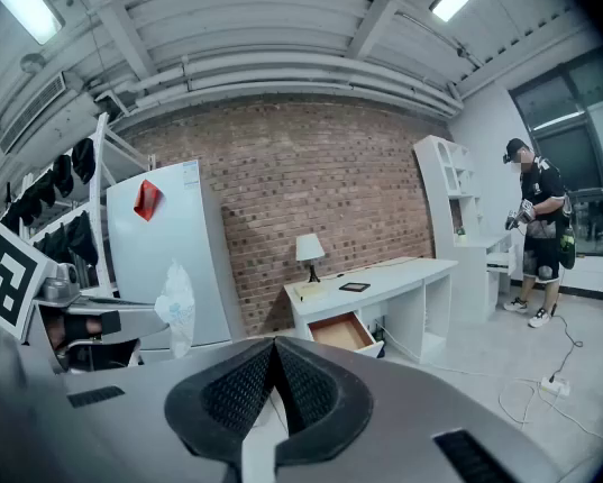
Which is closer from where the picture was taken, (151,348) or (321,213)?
(151,348)

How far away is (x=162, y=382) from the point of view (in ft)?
0.135

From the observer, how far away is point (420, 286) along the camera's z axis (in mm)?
1028

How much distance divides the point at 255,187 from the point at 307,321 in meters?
1.056

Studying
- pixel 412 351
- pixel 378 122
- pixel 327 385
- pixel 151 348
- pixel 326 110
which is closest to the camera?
pixel 327 385

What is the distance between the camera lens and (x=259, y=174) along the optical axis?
1.314m

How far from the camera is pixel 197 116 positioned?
3.904 ft

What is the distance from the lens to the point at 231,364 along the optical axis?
66 mm

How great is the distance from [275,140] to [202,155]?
63.1 centimetres

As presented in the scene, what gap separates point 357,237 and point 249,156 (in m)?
1.154

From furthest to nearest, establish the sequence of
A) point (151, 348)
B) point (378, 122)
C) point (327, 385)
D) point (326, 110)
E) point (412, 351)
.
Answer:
point (378, 122) → point (326, 110) → point (412, 351) → point (151, 348) → point (327, 385)

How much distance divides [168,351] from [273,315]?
2.756 ft

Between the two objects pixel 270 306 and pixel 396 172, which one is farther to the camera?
pixel 396 172

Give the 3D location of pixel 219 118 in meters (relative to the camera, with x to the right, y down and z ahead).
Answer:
(-0.694, -1.120, 1.242)

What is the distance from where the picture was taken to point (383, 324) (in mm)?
1439

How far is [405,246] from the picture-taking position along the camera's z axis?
1.653 m

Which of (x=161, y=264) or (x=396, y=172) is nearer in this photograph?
(x=161, y=264)

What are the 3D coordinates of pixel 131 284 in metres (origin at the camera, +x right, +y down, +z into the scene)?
(-0.771, 0.189, 0.539)

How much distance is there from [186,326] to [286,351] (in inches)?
4.88

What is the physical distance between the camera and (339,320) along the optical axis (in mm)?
975

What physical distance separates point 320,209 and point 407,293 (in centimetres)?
94.3

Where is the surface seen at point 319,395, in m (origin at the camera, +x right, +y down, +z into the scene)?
(0.010, 0.070, 0.061)

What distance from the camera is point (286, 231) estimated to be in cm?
135.2
